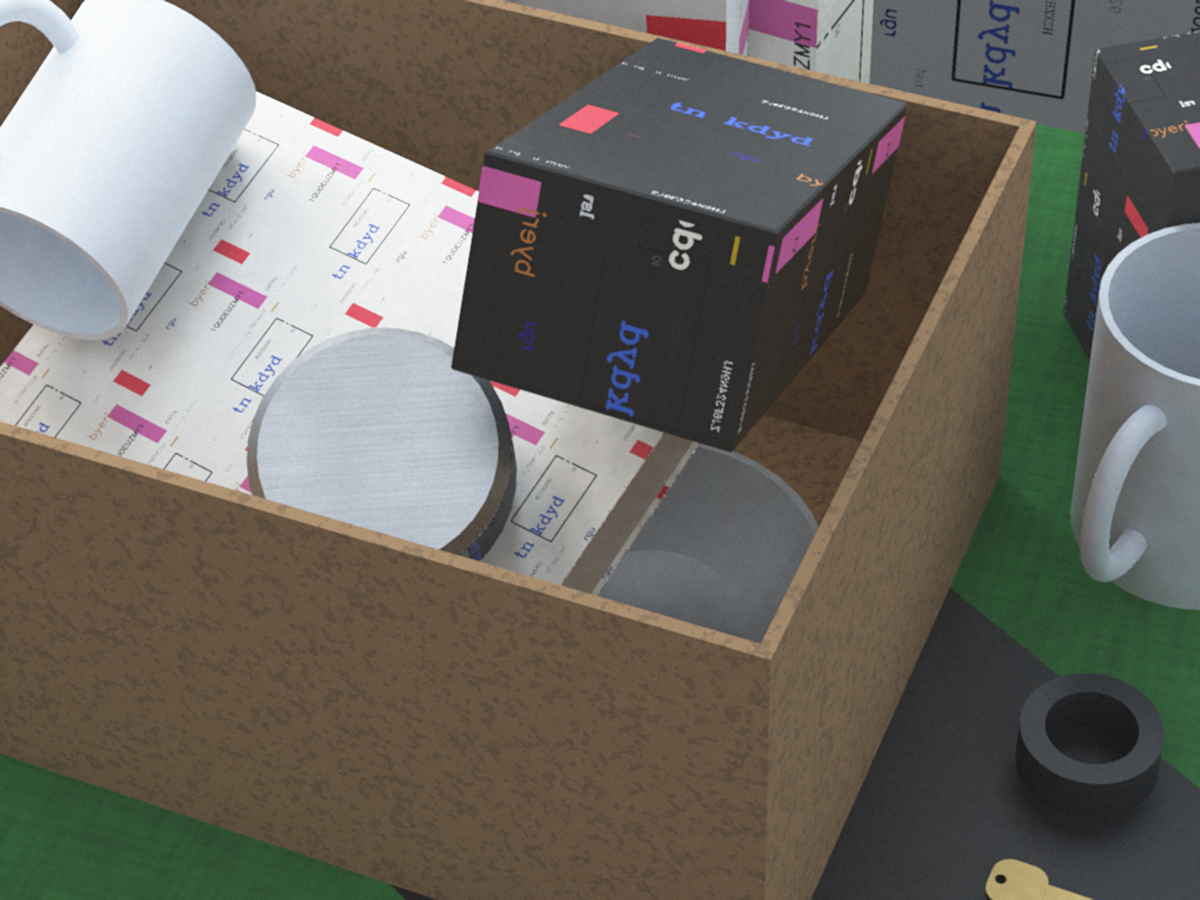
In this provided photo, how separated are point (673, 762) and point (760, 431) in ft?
0.907

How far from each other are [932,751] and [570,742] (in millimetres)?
180

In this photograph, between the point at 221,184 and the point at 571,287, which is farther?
the point at 221,184

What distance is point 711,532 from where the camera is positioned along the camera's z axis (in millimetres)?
1023

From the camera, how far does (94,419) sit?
3.155 feet

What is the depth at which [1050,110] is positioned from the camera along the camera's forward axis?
5.042 ft

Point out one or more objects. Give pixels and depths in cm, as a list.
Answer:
- mug (1144, 424): 94.2 cm
- can (387, 441): 88.0 cm

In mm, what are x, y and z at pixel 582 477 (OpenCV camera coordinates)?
(-6, 9, 911)

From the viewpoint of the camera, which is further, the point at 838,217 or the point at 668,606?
the point at 668,606

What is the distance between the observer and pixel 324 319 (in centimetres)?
96.2

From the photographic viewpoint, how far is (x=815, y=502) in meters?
1.048

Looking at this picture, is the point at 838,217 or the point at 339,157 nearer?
the point at 838,217

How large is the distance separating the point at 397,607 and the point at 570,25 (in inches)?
10.32

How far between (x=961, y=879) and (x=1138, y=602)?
145 millimetres

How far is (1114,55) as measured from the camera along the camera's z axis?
1027 millimetres

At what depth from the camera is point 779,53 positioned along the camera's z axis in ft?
3.635

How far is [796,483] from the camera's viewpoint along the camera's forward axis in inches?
41.55

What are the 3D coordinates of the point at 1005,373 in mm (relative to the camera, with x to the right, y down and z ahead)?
(148, -28, 1013)
